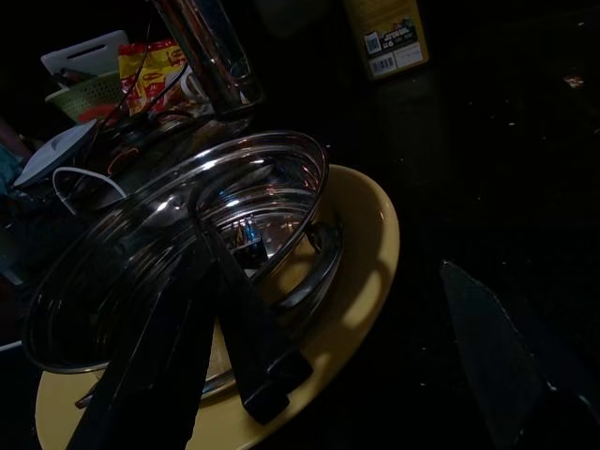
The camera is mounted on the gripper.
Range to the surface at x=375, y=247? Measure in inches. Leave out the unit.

7.0

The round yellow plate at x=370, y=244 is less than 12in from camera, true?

Yes

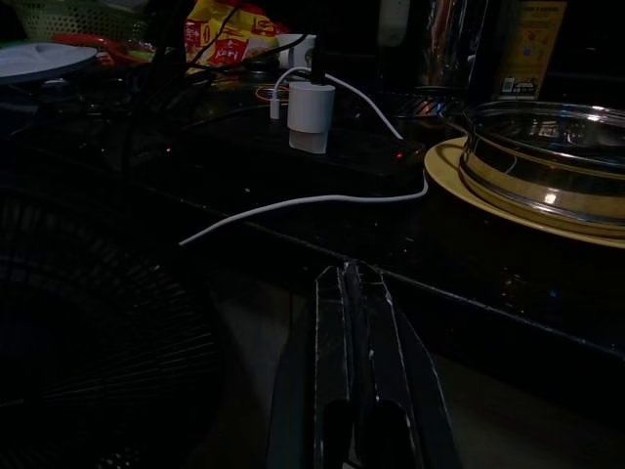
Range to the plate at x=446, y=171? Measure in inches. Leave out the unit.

12.1

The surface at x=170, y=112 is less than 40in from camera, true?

Yes

